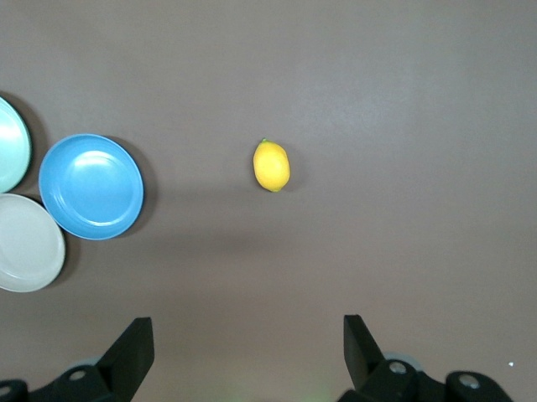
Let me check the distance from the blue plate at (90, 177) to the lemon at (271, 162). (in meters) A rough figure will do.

Roughly 0.35 m.

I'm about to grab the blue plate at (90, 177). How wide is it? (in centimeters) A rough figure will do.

Somewhere near 20 cm.

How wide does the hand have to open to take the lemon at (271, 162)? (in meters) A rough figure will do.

Around 0.06 m across.

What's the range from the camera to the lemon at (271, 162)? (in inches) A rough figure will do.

21 in, roughly.

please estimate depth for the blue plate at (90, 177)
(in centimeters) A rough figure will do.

The blue plate at (90, 177) sits about 61 cm away.

